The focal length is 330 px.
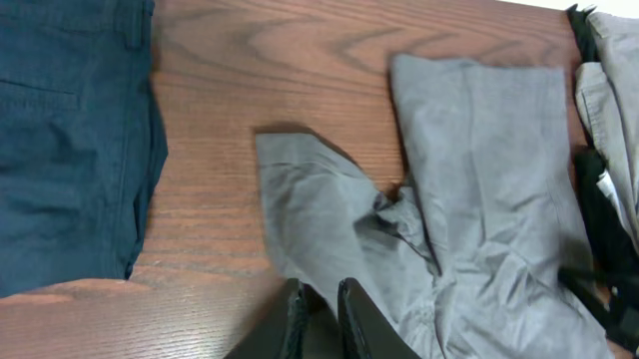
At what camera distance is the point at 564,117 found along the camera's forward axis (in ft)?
1.555

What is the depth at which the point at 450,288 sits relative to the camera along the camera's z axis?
36.0cm

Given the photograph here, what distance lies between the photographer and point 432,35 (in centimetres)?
42.9

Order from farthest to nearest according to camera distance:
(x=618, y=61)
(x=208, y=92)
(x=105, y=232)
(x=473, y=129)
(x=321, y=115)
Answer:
(x=618, y=61) > (x=473, y=129) > (x=321, y=115) > (x=208, y=92) > (x=105, y=232)

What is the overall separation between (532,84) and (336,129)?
0.316 m

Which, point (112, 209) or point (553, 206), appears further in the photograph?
point (553, 206)

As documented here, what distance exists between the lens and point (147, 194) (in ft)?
0.916

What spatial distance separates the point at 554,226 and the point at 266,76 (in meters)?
0.421

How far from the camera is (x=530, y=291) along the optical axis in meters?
0.396

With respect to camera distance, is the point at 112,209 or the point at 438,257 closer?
the point at 112,209

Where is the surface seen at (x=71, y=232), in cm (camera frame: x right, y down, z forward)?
(-19.1, 4.0, 24.4)

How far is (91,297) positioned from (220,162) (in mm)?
160

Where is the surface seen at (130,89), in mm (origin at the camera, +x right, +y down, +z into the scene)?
(-164, -78, 275)

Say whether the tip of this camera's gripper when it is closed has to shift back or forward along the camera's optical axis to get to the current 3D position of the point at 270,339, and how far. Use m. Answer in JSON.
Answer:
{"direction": "back", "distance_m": 0.033}

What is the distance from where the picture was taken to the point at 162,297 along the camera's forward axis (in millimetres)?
290

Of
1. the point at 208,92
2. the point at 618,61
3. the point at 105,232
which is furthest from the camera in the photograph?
the point at 618,61

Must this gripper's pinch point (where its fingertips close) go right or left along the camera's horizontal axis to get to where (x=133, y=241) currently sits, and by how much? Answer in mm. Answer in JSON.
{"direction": "left", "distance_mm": 150}

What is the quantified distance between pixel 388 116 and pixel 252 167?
174 mm

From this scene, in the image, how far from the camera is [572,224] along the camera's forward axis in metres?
0.443

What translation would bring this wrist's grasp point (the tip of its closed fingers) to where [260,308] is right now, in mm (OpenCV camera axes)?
(-59, 91, 217)

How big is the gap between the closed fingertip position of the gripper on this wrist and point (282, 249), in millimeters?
228

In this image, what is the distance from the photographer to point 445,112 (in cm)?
40.8

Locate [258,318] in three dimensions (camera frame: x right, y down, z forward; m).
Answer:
(-0.062, 0.133, 0.311)

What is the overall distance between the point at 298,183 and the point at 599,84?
480 mm

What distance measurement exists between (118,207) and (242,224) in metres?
0.108

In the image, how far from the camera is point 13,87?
0.254 metres

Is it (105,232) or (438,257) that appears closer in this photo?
(105,232)
